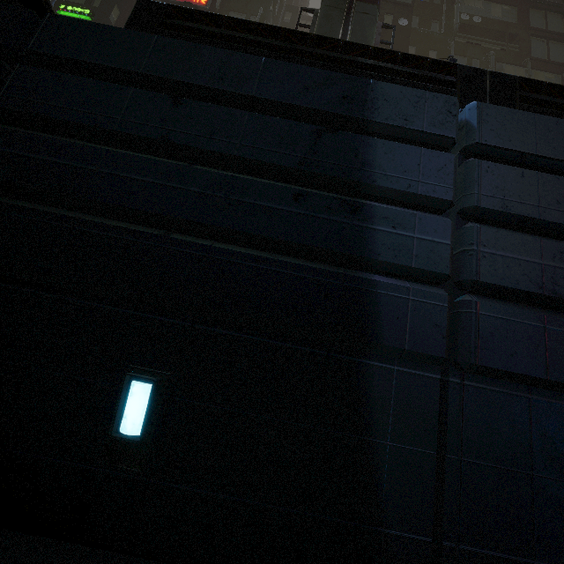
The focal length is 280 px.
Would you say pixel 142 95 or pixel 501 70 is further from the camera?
pixel 501 70

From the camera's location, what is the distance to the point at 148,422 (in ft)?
9.03

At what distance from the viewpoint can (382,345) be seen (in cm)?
293

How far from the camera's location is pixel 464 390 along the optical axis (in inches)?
120

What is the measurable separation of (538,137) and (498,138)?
1.82 ft

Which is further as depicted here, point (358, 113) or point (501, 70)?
point (501, 70)

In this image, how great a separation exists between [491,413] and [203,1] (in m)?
25.0

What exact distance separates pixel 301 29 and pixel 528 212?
39547 millimetres

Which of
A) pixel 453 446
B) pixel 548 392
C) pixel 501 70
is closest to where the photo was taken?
pixel 453 446

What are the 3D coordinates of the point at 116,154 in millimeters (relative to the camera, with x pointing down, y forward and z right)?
(-1510, 3344, -1959)

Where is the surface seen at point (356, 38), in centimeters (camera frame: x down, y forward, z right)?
(-864, 1000, 264)

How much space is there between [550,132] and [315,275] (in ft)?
12.5

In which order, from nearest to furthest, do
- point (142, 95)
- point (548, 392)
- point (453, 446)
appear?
point (453, 446)
point (548, 392)
point (142, 95)

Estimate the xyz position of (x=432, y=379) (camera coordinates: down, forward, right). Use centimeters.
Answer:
(106, 306, 163)

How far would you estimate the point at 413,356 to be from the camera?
296 cm

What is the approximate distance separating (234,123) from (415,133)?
234cm

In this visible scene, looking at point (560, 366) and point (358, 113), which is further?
point (358, 113)

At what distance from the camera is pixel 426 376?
10.1 ft

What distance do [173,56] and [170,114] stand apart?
0.94 m

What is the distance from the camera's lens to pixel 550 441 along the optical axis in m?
2.96

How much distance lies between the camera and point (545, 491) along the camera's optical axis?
9.31ft

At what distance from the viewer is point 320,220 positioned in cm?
325

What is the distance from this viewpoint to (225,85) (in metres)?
3.69
